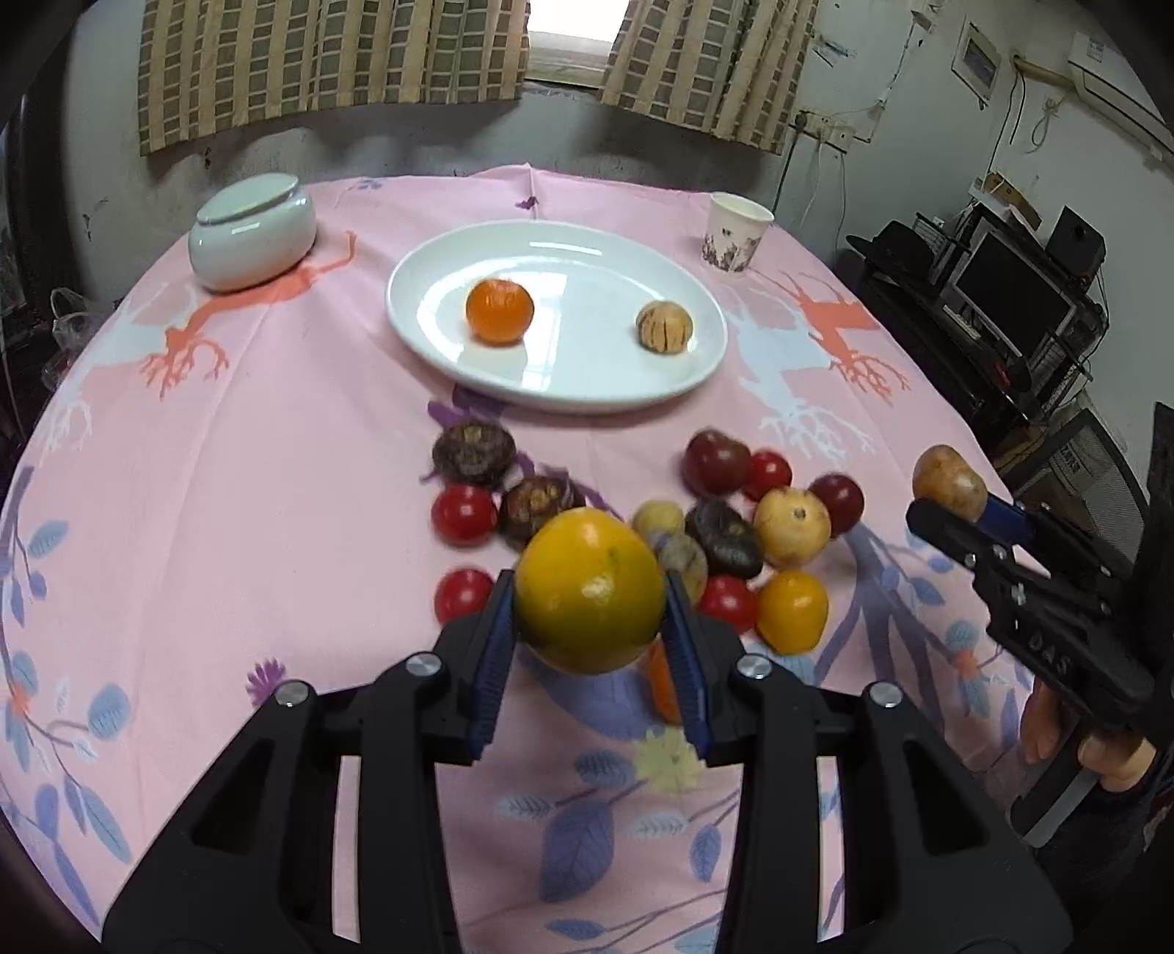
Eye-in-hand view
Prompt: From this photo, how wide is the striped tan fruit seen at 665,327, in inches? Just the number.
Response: 1.7

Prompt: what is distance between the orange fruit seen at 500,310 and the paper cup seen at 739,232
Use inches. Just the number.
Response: 11.2

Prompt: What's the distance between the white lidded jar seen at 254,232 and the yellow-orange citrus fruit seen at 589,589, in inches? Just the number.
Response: 16.0

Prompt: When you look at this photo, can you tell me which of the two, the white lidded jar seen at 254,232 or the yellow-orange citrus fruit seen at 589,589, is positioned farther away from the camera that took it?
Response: white lidded jar

